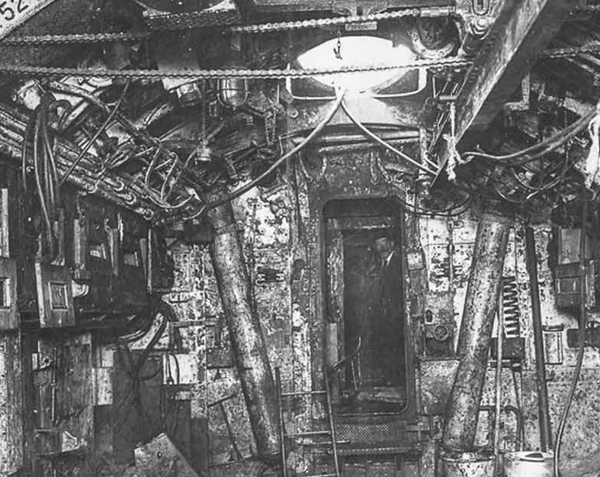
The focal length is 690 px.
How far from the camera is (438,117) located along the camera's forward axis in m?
6.57

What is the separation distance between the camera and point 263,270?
9.50 metres

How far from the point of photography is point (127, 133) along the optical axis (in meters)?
6.81

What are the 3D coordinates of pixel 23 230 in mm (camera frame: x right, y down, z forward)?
(-2241, -42, 5948)

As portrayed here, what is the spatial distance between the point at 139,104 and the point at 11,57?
63.0 inches

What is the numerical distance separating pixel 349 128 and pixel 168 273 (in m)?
3.05

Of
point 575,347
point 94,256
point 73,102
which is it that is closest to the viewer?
point 73,102

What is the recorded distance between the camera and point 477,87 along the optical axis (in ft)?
14.7

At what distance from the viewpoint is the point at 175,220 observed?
9.09m

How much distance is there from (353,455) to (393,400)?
1242 mm

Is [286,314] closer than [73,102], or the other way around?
[73,102]

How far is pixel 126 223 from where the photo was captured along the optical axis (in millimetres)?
8055

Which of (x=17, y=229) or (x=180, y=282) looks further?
(x=180, y=282)

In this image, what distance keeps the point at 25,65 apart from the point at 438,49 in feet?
9.37

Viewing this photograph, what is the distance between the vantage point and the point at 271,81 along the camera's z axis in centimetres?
687

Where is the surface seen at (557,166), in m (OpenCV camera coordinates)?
(2.95, -0.81, 7.85)

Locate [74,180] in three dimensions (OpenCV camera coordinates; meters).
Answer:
(-1.95, -0.48, 6.37)

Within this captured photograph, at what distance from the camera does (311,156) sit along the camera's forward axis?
9553 millimetres

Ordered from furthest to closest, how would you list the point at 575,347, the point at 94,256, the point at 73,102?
the point at 575,347 > the point at 94,256 > the point at 73,102

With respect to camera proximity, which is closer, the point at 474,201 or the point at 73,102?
the point at 73,102

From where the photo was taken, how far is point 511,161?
6644 mm

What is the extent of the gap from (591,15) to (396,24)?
4.33ft

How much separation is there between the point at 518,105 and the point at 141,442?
18.7 ft
